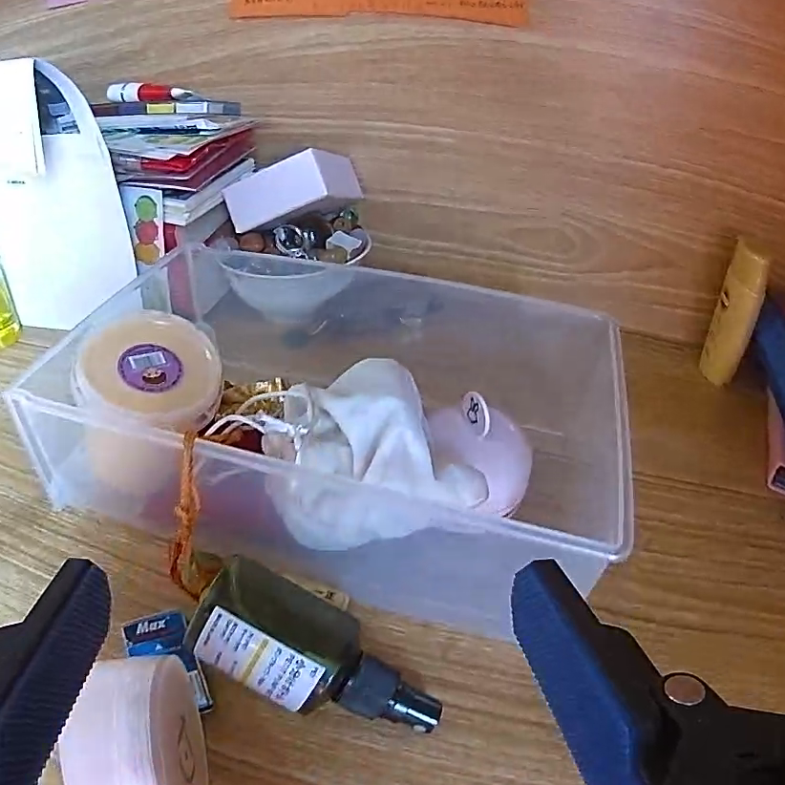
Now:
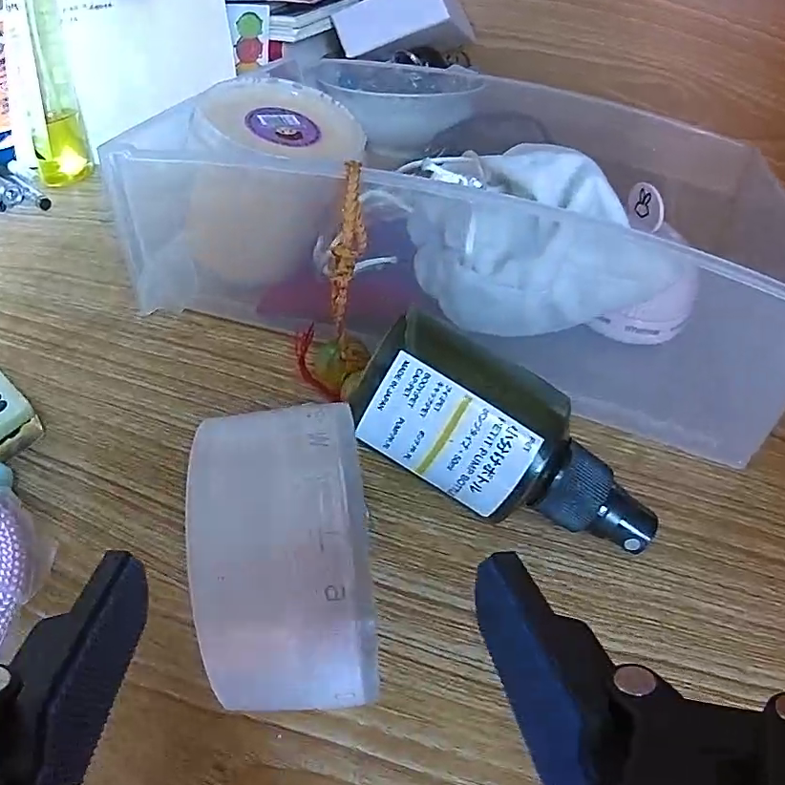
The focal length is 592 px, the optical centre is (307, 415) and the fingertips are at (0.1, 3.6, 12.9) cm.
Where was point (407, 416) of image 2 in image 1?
[224, 650]
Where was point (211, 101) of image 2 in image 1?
[90, 342]
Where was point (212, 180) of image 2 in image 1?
[90, 427]
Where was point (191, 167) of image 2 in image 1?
[72, 418]
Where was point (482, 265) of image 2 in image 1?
[305, 500]
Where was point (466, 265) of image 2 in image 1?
[292, 501]
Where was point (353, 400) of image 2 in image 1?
[190, 633]
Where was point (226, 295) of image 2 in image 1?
[117, 500]
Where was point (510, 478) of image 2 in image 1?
[303, 693]
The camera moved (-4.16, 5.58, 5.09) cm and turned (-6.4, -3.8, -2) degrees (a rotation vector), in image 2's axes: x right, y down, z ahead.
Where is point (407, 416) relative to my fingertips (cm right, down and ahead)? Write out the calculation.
Same point in image 1: (224, 650)
Lens distortion: too large to triangulate
Estimated depth ≈ 14.2 cm
Right of the camera = (x - centre x) · depth / focal length = (407 - 307) · 14.2 / 592 = 2.4 cm
Down from the camera = (y - centre y) · depth / focal length = (416 - 415) · 14.2 / 592 = 0.0 cm
From the fingertips = (right, down, depth) - fingertips = (2.4, 0.0, 14.2) - (0.1, 3.6, 12.9) = (2.3, -3.6, 1.3) cm
Between the fingers? no
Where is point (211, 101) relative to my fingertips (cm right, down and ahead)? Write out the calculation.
Same point in image 1: (90, 342)
Lens distortion: too large to triangulate
Estimated depth ≈ 19.6 cm
Right of the camera ≈ -3.6 cm
Down from the camera ≈ -11.7 cm
From the fingertips = (right, down, depth) - fingertips = (-3.6, -11.7, 19.6) - (0.1, 3.6, 12.9) = (-3.7, -15.3, 6.7) cm
Between the fingers? no
